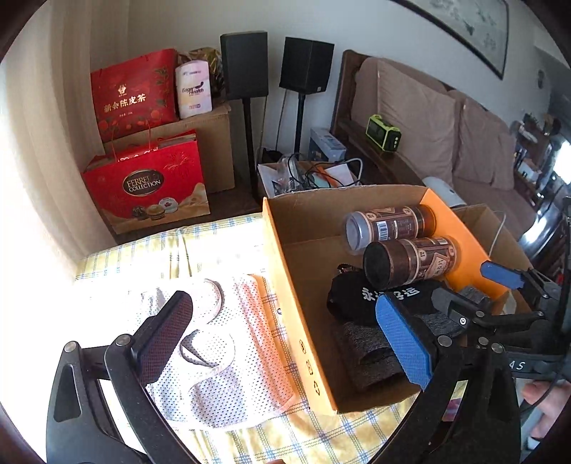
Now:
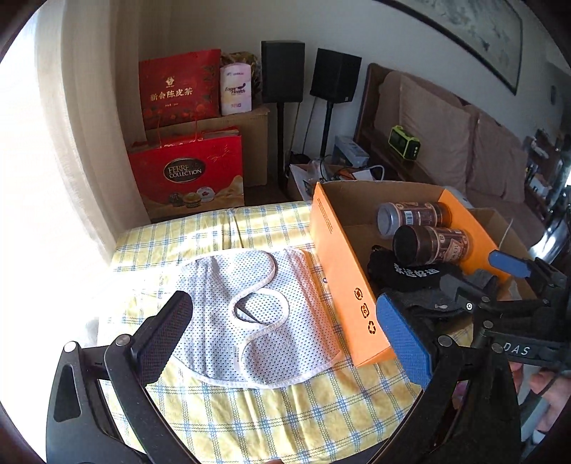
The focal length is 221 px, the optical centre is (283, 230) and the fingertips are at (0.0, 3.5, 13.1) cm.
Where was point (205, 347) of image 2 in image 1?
[153, 388]
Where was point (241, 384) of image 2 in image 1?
[191, 425]
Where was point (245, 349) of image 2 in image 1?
[189, 393]
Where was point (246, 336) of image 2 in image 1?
[190, 379]
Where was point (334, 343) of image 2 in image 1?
[286, 387]
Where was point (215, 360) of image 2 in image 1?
[163, 401]
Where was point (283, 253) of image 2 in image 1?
[230, 282]
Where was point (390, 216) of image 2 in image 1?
[359, 230]
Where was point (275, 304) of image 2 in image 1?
[221, 343]
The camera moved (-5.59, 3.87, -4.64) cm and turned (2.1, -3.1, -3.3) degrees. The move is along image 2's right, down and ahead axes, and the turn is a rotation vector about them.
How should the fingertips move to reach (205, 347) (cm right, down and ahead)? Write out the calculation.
Match in image 1: (153, 388)
Lens distortion: too large to triangulate
Depth ≈ 21.2 cm
Right of the camera ≈ -8.8 cm
Down from the camera ≈ 13.2 cm
Offset = (right, down, depth) - fingertips = (-8.8, 13.2, 21.2) - (0.0, 3.5, 13.1) = (-8.8, 9.7, 8.1) cm
Between the fingers? no
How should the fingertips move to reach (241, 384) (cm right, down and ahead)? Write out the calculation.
Match in image 1: (191, 425)
Lens distortion: too large to triangulate
Depth ≈ 18.8 cm
Right of the camera ≈ -4.4 cm
Down from the camera ≈ 16.3 cm
Offset = (right, down, depth) - fingertips = (-4.4, 16.3, 18.8) - (0.0, 3.5, 13.1) = (-4.4, 12.8, 5.7) cm
Between the fingers? no
